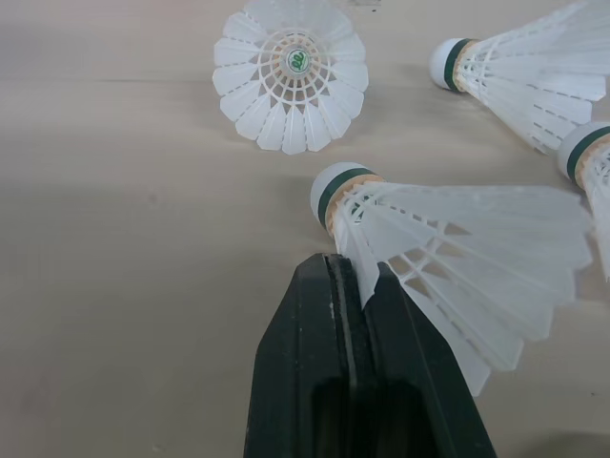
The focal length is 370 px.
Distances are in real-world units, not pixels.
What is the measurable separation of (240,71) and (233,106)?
0.052ft

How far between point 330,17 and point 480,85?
8.4 centimetres

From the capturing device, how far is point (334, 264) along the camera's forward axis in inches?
3.33

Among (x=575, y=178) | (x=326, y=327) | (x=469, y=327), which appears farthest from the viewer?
(x=575, y=178)

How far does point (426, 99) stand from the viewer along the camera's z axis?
0.215 metres

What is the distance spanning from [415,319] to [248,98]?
13.5 cm

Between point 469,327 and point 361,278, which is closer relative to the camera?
point 361,278

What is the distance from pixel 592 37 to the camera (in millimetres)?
162

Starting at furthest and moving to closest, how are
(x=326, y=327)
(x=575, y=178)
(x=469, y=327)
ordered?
(x=575, y=178) → (x=469, y=327) → (x=326, y=327)

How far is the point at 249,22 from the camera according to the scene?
0.532 feet

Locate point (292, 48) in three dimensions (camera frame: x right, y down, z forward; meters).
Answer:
(-0.006, -0.080, 0.163)

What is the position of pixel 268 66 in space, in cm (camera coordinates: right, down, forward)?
(-1.7, -7.4, 16.7)

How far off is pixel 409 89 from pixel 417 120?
31mm

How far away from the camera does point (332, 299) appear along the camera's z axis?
69mm

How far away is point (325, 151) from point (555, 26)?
0.370 ft

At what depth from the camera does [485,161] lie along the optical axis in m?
0.181

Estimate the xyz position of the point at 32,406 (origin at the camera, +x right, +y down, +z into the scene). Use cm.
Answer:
(-7.3, 4.7, 10.0)

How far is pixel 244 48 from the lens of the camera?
6.49 inches

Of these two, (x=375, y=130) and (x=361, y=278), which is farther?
(x=375, y=130)

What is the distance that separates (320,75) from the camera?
16.7 centimetres

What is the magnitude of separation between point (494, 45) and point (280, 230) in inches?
5.53

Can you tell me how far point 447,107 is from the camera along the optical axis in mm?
211

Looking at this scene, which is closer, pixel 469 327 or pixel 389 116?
pixel 469 327
